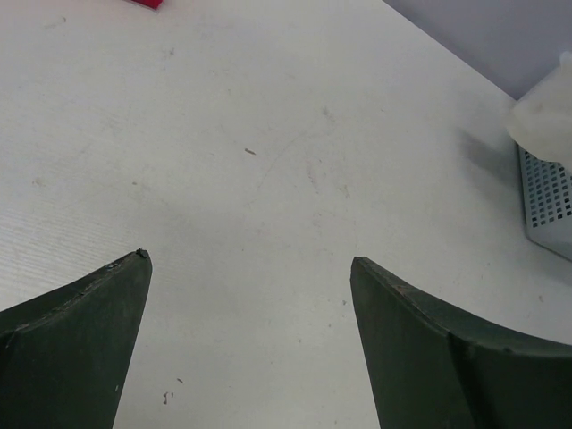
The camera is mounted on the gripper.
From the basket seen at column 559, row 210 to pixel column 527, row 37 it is 290 mm.
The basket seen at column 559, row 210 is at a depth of 622 mm.
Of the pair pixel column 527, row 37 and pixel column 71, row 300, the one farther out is pixel column 527, row 37.
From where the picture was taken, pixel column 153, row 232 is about 322 mm away.
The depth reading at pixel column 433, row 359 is 80 mm.
